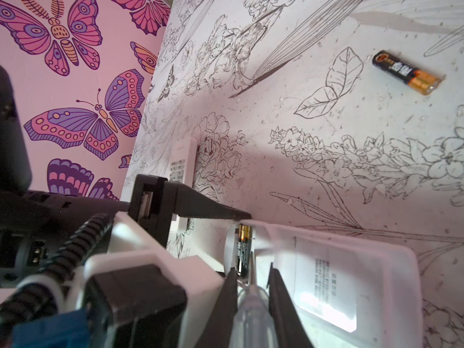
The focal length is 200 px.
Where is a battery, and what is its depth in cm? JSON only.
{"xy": [420, 80], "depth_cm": 11.9}
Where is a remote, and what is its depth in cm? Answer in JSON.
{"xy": [180, 169], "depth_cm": 28.8}
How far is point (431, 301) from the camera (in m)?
0.103
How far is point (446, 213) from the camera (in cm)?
10.6
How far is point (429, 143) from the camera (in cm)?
11.7
